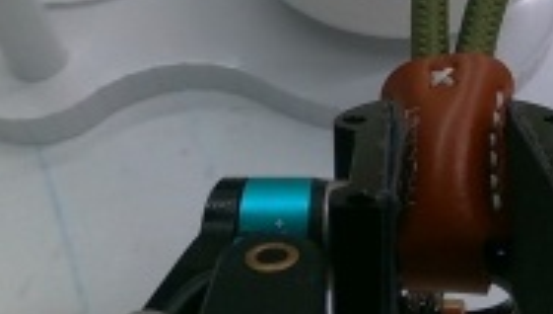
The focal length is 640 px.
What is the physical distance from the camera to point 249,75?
0.829 ft

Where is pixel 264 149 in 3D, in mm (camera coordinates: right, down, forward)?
(-4, -3, 250)

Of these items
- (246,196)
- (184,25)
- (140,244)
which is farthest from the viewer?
(184,25)

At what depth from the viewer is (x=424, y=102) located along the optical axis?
0.090 metres

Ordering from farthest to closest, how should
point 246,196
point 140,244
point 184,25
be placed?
1. point 184,25
2. point 140,244
3. point 246,196

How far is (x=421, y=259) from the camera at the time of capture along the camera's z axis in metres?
0.087

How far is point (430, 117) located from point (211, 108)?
0.587 ft

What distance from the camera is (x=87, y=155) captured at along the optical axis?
25.4 cm

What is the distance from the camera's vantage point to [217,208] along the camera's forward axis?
0.281 ft

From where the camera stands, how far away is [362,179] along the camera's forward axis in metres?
0.077

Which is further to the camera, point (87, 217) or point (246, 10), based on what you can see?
point (246, 10)

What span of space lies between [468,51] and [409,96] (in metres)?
0.011

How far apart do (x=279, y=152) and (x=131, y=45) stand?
7.1 cm

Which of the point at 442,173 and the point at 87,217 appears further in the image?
the point at 87,217

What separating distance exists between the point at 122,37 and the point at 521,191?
209 mm

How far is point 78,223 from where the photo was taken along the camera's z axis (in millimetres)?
240

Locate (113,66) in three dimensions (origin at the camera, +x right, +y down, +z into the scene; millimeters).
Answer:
(-60, -35, 256)

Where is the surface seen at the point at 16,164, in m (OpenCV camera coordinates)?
(-0.093, 0.002, 0.254)

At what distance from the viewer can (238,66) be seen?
25.3 centimetres

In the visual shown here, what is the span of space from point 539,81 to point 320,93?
0.096 m

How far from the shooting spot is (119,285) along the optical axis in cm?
22.8

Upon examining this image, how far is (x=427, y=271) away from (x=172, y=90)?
19.2cm
